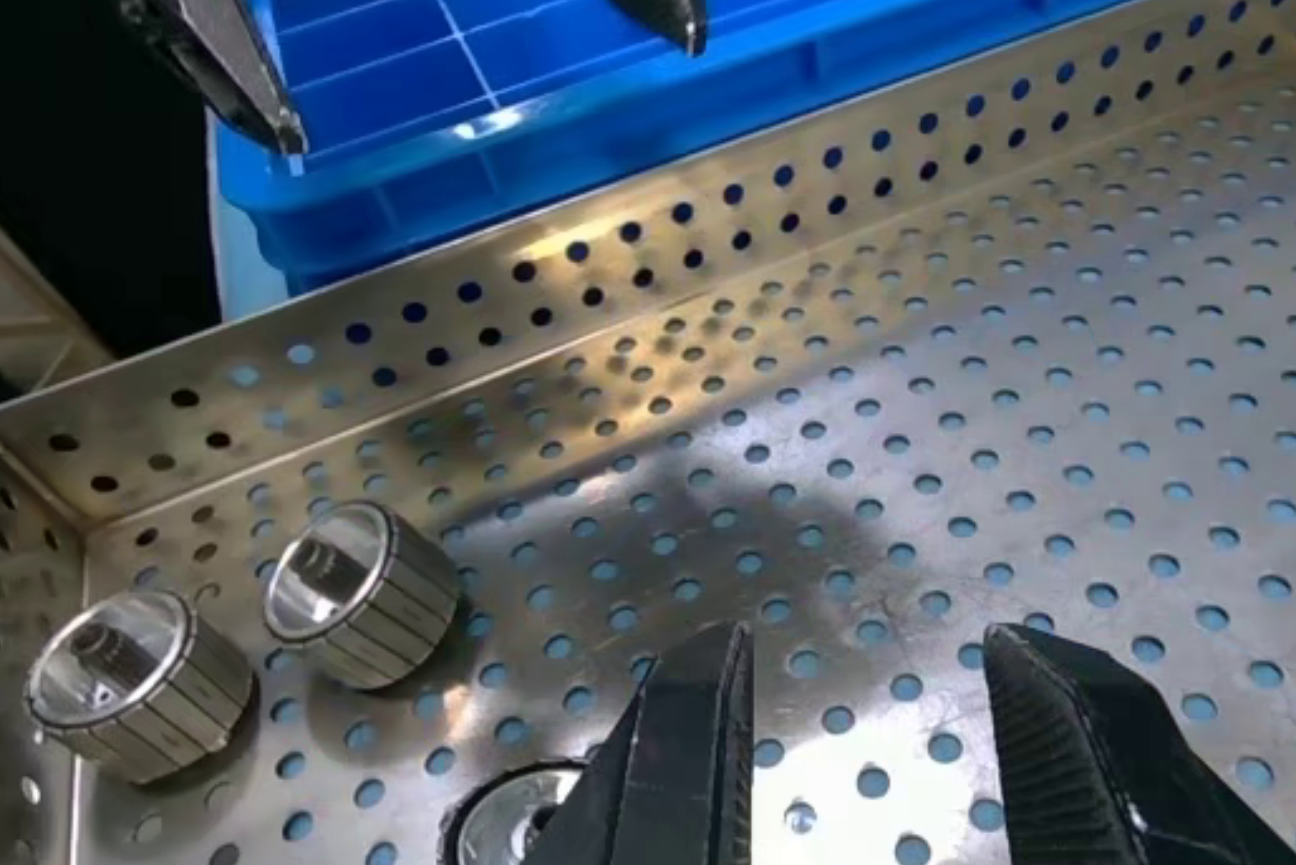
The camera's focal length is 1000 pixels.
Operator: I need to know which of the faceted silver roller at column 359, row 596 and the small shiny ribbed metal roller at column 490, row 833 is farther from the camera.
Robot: the faceted silver roller
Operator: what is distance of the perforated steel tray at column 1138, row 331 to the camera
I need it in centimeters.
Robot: approx. 24cm
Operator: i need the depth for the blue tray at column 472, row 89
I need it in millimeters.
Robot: approx. 332mm
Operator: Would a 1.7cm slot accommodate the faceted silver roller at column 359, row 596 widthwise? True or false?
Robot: false
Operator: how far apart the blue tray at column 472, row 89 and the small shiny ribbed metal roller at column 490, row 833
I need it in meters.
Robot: approx. 0.27m
